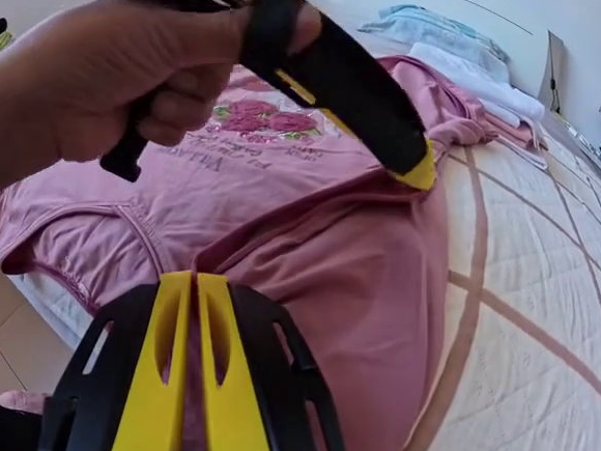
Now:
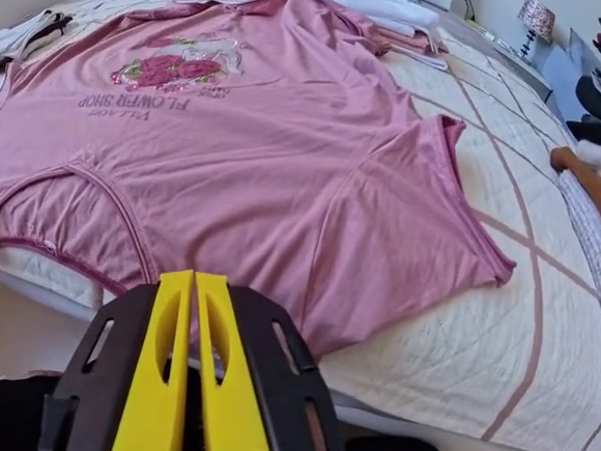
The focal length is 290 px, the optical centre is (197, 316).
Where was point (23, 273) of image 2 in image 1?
[53, 305]
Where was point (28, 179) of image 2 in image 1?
[75, 207]
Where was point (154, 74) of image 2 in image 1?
[242, 119]
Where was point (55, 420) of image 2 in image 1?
on the gripper
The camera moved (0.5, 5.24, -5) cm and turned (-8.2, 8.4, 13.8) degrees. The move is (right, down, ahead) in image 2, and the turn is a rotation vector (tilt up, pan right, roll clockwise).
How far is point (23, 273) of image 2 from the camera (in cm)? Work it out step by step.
In image 1: (53, 305)
Lens distortion: too large to triangulate
Depth by eye ≈ 36.9 cm
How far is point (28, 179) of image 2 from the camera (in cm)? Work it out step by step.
In image 1: (75, 207)
Lens distortion: too large to triangulate
Depth by eye ≈ 30.4 cm
